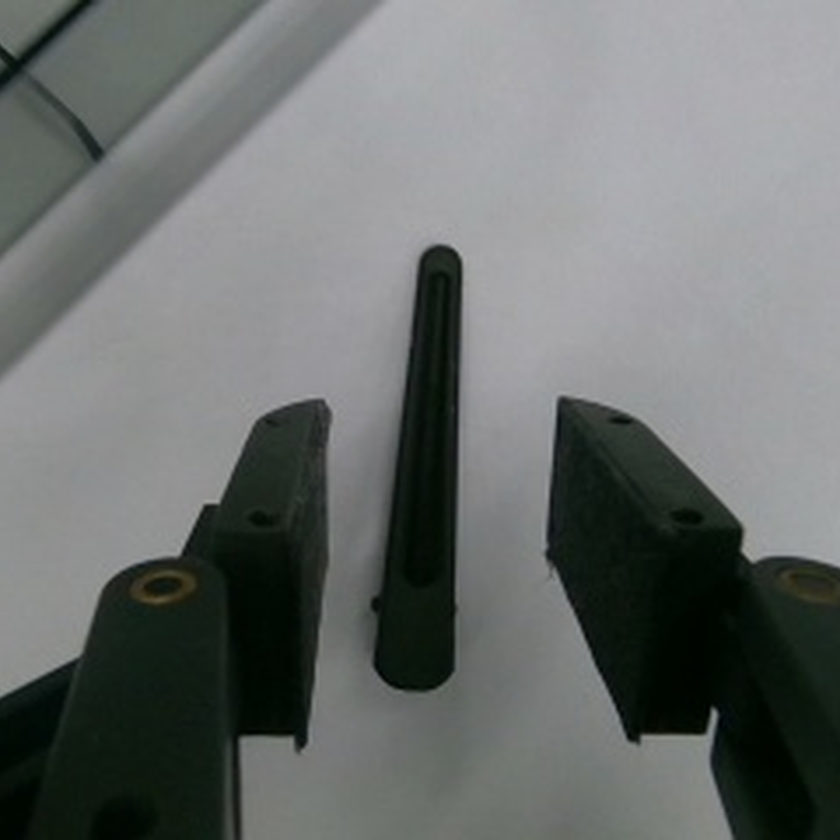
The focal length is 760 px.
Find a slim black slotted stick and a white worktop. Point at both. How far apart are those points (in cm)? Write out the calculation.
Slim black slotted stick: pixel (421, 474), depth ≈ 13.6 cm
White worktop: pixel (757, 264), depth ≈ 14.7 cm
Difference in the image plane ≈ 7.7 cm
Depth difference = 14.7 − 13.6 = 1.1 cm
Distance = √(difference in the image plane² + depth difference²) = √(7.7² + 1.1²) = 7.8 cm
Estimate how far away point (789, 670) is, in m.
0.061
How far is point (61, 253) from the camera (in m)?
0.140
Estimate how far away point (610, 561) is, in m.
0.084
